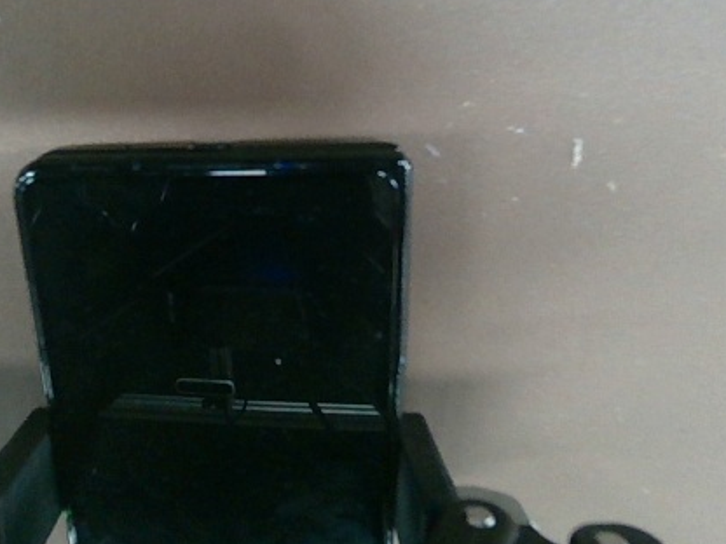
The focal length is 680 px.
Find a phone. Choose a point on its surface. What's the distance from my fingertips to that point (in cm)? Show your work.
Where the fingertips would meet: at (233, 438), depth ≈ 16.4 cm
Phone: at (217, 285), depth ≈ 12.7 cm
Ahead = object depth - fingertip depth = 12.7 - 16.4 = -3.7 cm
Right of the fingertips ≈ -0.1 cm
Down from the fingertips ≈ -4.2 cm
Distance = √(ahead² + right² + down²) = √((-3.7)² + (-0.1)² + (-4.2)²) = 5.6 cm
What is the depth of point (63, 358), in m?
0.132
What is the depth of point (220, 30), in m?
0.125
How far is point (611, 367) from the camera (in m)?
0.152
